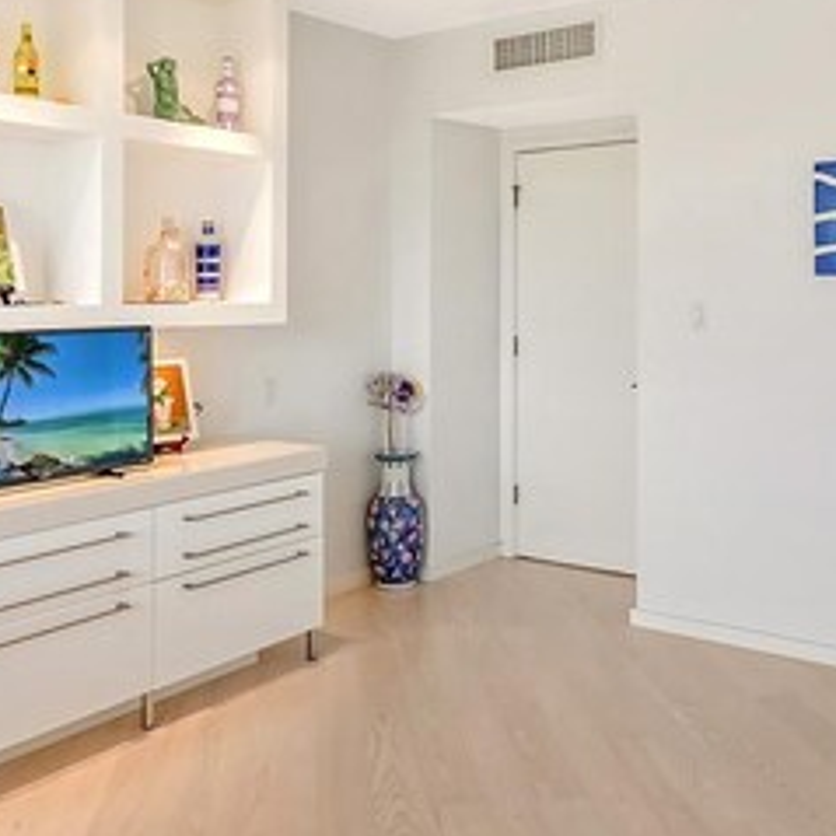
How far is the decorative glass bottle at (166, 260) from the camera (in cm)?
373.2
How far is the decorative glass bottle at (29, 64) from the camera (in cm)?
316.8
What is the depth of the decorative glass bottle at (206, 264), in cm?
389.8
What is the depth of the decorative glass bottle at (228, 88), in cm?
383.4
